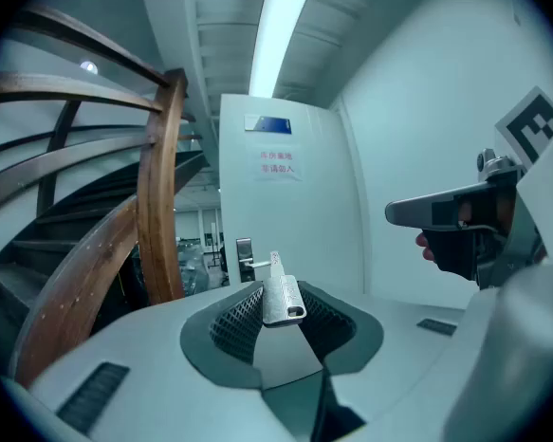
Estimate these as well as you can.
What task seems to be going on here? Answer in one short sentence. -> A gripper seems to be bringing a key towards a door, probably to unlock it.
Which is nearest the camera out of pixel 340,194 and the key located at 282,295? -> the key located at 282,295
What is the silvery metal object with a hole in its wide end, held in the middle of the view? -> a key
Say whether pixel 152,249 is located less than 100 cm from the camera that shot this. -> yes
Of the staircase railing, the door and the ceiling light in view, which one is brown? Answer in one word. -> Railing
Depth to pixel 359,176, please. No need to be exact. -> 83 cm
